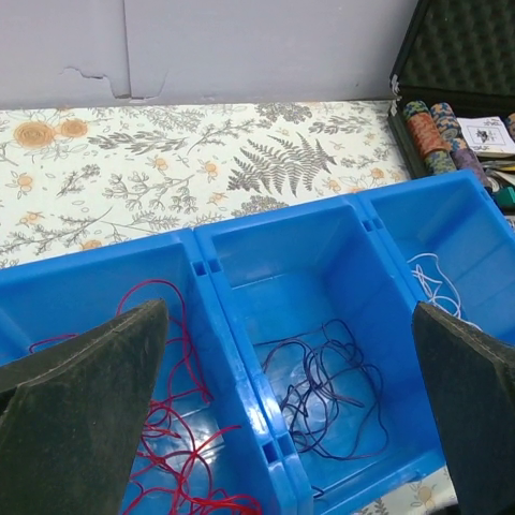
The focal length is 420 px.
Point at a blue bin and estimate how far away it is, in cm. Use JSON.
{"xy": [296, 268], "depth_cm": 44.4}
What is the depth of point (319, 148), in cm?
56.5
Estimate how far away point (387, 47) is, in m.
0.595
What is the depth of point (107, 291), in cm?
32.6
